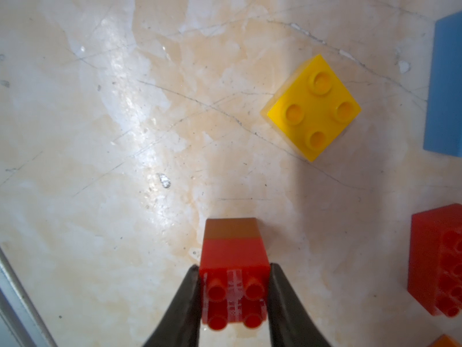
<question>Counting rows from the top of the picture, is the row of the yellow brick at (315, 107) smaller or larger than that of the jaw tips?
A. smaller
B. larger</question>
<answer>A</answer>
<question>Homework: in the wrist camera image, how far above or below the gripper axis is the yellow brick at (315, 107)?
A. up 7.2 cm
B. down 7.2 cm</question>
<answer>A</answer>
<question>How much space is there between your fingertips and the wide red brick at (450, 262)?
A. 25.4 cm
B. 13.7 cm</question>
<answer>B</answer>
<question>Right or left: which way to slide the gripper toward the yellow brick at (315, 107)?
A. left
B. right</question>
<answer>B</answer>
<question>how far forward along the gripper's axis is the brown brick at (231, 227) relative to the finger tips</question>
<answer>2.4 cm</answer>
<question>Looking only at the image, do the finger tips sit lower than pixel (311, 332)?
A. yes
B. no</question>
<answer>B</answer>
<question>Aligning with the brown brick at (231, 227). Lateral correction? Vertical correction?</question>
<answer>left 0.1 cm; up 1.1 cm</answer>
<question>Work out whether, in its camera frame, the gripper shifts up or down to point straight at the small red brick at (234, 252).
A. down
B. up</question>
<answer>B</answer>
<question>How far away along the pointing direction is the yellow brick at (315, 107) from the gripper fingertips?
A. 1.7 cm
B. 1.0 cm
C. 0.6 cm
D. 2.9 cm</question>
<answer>D</answer>
